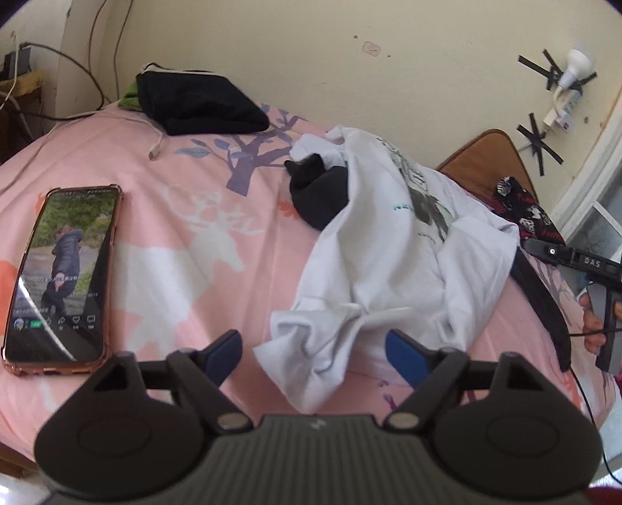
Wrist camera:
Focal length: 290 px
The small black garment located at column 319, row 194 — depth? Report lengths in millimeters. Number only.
277
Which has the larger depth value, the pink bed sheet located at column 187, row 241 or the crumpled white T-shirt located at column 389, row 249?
crumpled white T-shirt
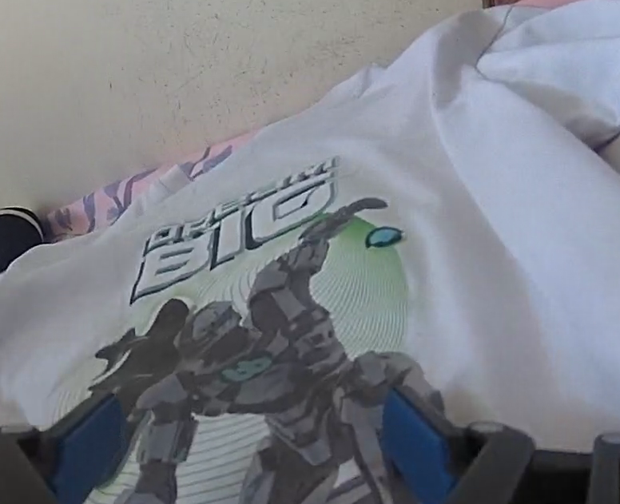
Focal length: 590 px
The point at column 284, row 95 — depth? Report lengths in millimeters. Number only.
419
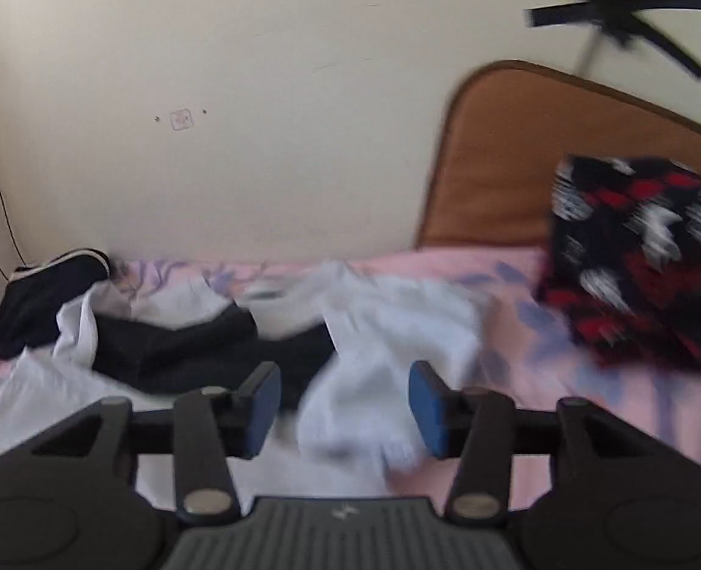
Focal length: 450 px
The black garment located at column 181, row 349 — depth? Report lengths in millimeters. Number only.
317
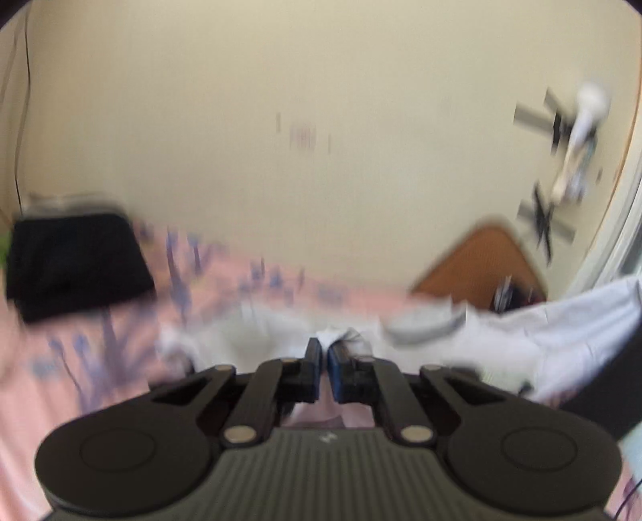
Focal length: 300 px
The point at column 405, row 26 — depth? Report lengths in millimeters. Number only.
315
